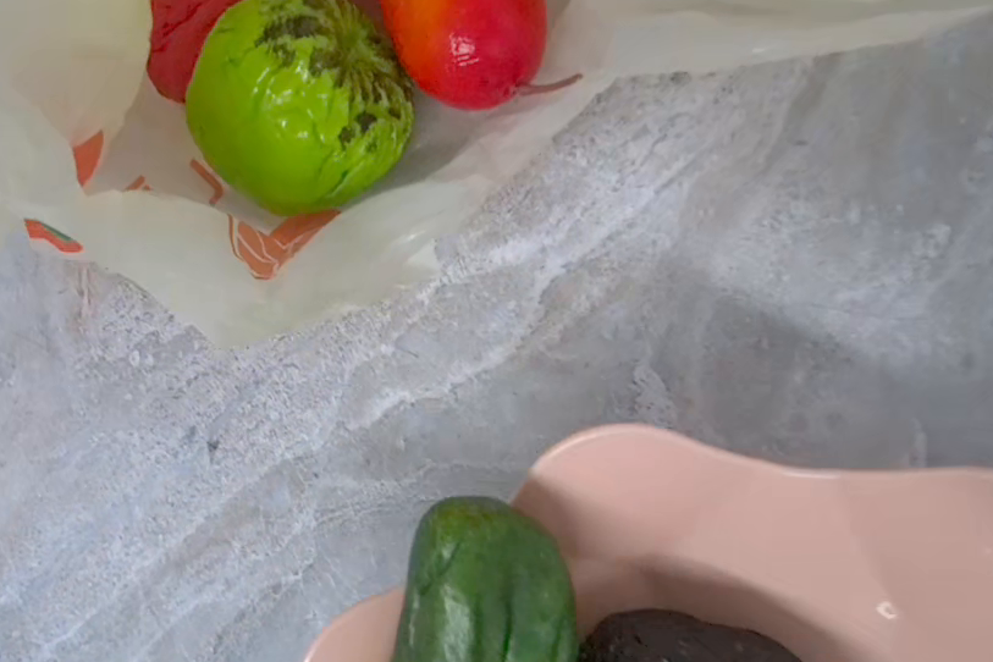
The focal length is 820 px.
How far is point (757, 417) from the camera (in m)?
0.26
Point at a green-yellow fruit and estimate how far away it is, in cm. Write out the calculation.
Pixel: (301, 89)
Opposite edges: (207, 159), (386, 40)
Span in pixels = √((386 - 207)² + (159 - 40)²) = 215 px
Actual span ≈ 6.8 cm
Depth = focal length · actual span / span in pixels = 820 · 6.8 / 215 = 25.9 cm
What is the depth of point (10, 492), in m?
0.37
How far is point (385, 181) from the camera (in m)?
0.29
